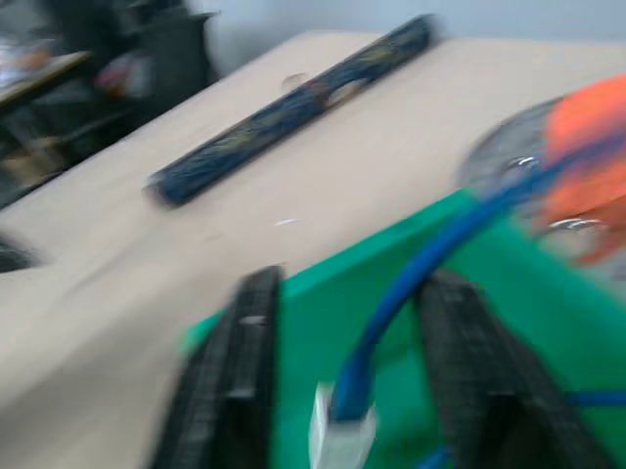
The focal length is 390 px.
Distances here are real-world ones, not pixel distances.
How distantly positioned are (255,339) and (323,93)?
399 mm

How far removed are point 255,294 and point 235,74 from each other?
0.74 m

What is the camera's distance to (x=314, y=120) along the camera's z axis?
1.424 feet

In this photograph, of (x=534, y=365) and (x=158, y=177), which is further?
(x=158, y=177)

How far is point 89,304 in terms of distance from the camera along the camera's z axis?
34.3 centimetres

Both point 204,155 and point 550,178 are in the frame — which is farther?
point 204,155

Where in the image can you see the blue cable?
(431, 256)

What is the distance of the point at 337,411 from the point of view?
0.10 metres

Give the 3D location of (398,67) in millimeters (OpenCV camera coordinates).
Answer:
(108, -199, 458)

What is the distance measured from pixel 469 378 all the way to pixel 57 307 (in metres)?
0.39

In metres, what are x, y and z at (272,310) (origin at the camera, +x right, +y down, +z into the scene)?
(-0.007, 0.015, 0.079)

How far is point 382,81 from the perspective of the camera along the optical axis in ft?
1.58

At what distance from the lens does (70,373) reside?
28.4cm

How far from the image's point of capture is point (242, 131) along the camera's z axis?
408 mm

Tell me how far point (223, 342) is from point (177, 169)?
353mm

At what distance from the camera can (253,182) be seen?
411 mm

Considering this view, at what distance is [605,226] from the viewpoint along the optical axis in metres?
0.18
